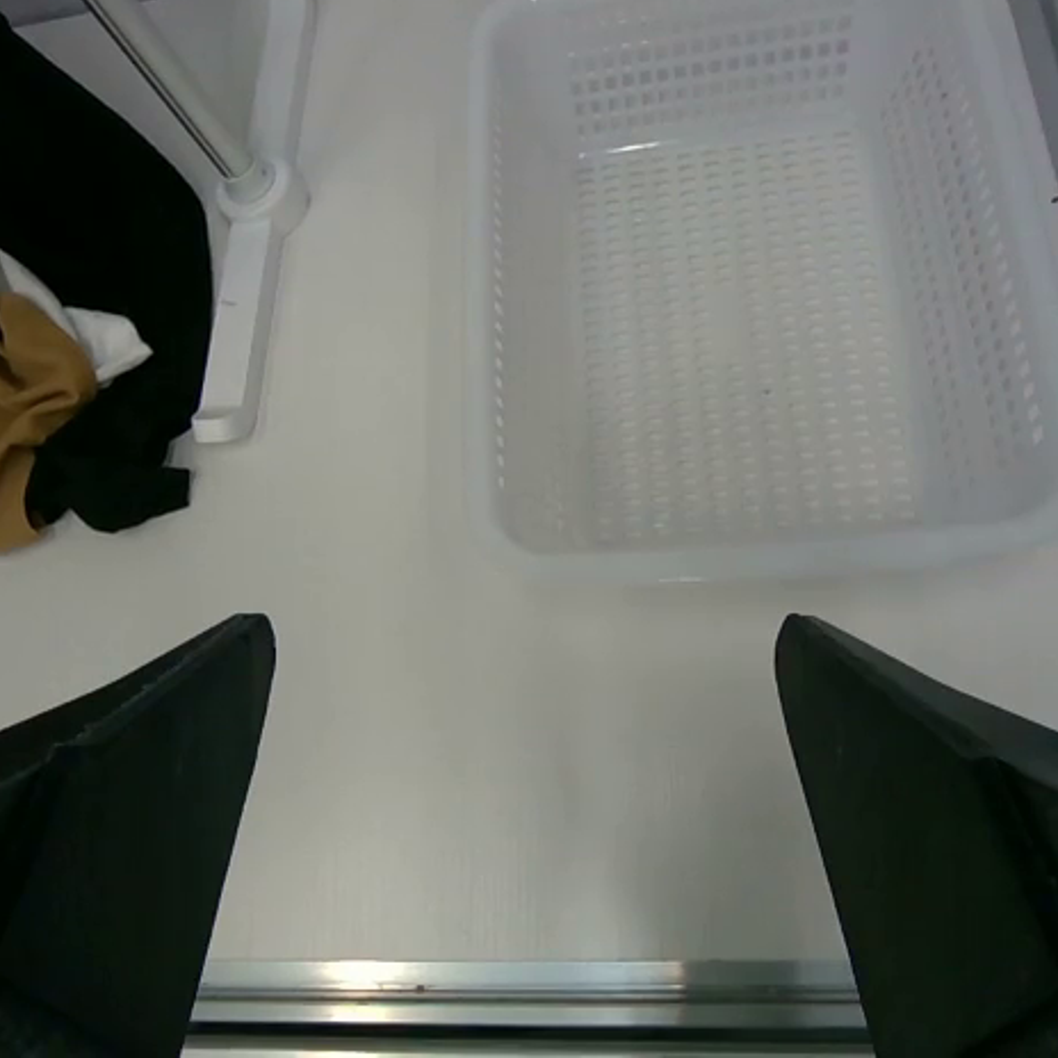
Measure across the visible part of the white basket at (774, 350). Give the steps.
Actual size ≈ 26.2 cm
Opposite edges: (471, 279), (1048, 256)
Size in pixels = √((1048 - 471)² + (279 - 256)²) = 577 px
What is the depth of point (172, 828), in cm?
11.0
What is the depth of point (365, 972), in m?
0.448
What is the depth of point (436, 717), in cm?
48.2
